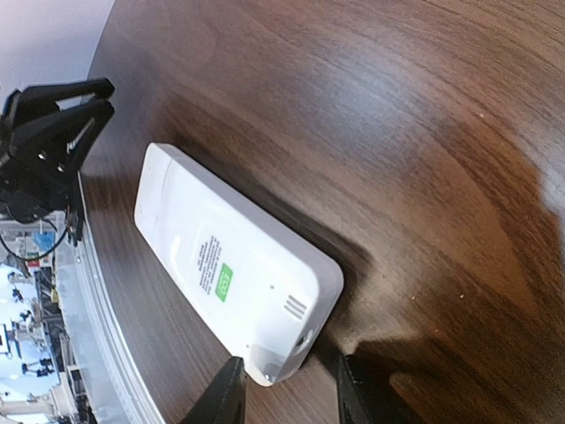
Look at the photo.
1. Is the spot at [435, 170] or is the spot at [74, 242] the farther one from the camera?
The spot at [74, 242].
2. I'm wondering how far the spot at [448, 362] is from the spot at [238, 141]. (in inches)
4.7 inches.
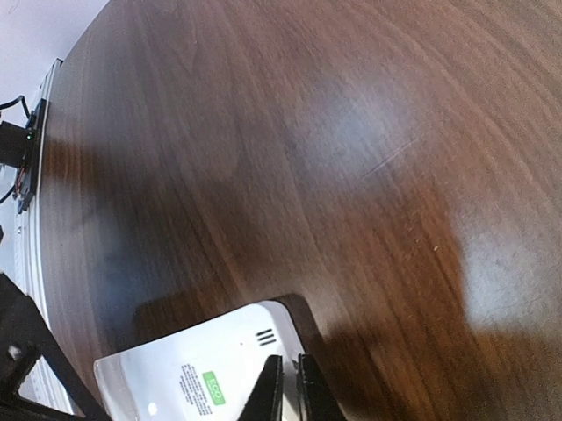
3. Is the spot at [335, 102] or is the spot at [175, 236] the farther one from the camera?
The spot at [175, 236].
4. I'm wondering how far the spot at [37, 110] is from the spot at [112, 363]. (in inches)
17.2 inches.
